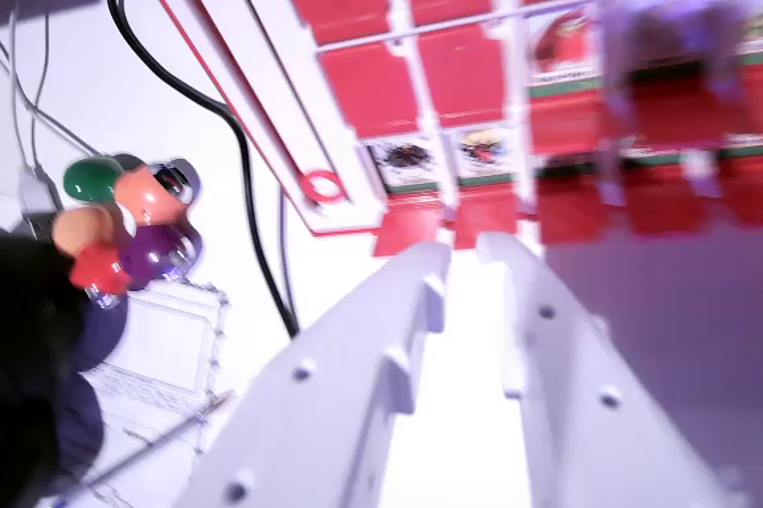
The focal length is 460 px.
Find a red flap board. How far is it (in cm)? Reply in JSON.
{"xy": [463, 44], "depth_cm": 14.2}
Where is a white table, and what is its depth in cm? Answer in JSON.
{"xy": [118, 122], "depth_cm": 25.3}
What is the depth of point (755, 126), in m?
0.131
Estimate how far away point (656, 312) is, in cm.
19.4
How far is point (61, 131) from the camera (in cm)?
26.2
